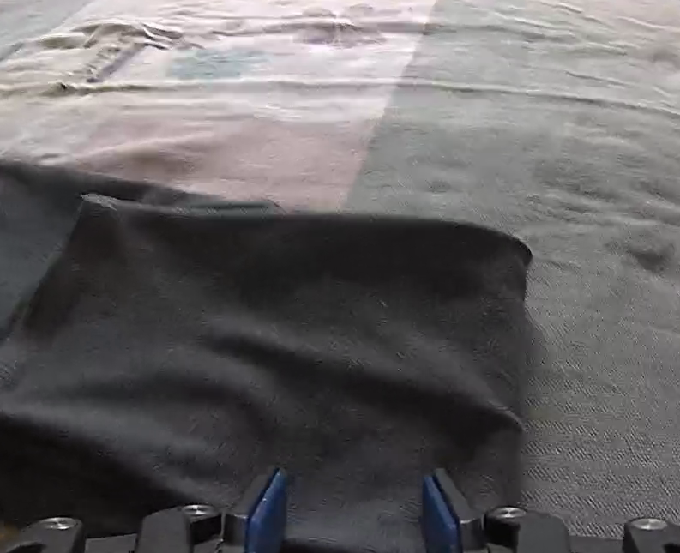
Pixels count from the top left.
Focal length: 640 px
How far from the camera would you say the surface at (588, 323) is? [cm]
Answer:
22.6 centimetres
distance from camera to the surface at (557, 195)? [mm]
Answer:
287 millimetres
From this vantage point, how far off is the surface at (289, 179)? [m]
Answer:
0.306 metres
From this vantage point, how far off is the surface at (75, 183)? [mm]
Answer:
284 millimetres
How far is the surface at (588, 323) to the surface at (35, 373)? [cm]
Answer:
19.8 centimetres
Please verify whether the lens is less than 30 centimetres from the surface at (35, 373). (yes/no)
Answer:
yes
